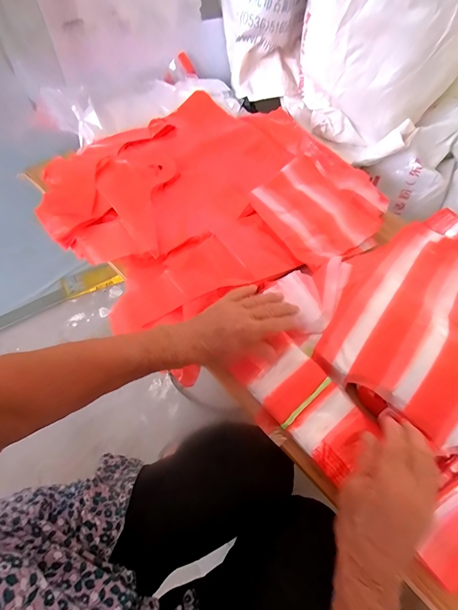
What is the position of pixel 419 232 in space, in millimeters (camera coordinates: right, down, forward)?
(319, -122, 501)

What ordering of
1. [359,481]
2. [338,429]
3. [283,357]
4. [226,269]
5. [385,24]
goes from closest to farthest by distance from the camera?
[359,481] → [338,429] → [283,357] → [226,269] → [385,24]

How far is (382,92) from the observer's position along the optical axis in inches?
23.79

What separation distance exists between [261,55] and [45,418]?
77.5cm

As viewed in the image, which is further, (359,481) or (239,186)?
(239,186)

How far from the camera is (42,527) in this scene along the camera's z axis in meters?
0.31

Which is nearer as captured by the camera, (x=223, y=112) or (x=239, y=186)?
(x=239, y=186)

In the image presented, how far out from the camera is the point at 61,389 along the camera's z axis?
28.6 centimetres

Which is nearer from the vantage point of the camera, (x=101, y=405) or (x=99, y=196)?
(x=99, y=196)

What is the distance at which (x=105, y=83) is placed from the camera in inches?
23.04

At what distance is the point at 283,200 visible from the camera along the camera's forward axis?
20.94 inches

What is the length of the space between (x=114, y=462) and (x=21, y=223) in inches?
25.77

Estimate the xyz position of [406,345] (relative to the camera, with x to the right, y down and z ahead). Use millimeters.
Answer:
(211, 48, 355)

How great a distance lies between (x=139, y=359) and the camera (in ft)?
1.02

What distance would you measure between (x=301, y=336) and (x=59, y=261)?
790mm

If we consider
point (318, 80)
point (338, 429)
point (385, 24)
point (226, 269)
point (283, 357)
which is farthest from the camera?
point (318, 80)

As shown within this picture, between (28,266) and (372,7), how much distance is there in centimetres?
95.7

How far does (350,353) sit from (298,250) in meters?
0.19

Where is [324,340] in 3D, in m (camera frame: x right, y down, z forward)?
(0.126, 0.047, 0.393)

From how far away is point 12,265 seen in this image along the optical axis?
2.669 ft

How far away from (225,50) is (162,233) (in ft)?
1.77

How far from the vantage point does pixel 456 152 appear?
0.72m

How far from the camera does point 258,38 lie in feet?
1.99
